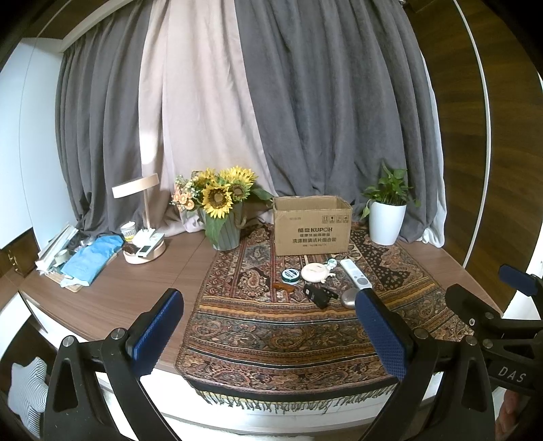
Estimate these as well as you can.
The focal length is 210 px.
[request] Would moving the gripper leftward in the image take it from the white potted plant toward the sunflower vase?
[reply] Yes.
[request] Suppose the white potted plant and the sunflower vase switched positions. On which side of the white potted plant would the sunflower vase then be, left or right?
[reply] Right.
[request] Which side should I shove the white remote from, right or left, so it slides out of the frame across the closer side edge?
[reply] Left.
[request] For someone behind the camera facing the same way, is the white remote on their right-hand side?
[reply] Yes.
